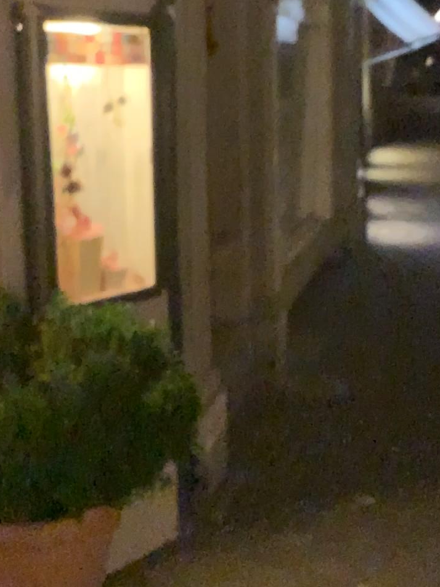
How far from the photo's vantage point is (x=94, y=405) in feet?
8.55

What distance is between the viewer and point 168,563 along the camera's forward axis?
3.70 m

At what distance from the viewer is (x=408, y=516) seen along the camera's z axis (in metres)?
4.07

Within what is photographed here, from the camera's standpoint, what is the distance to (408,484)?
14.5ft

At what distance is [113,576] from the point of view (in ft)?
11.6

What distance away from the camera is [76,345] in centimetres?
279

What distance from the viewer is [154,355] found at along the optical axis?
9.36ft
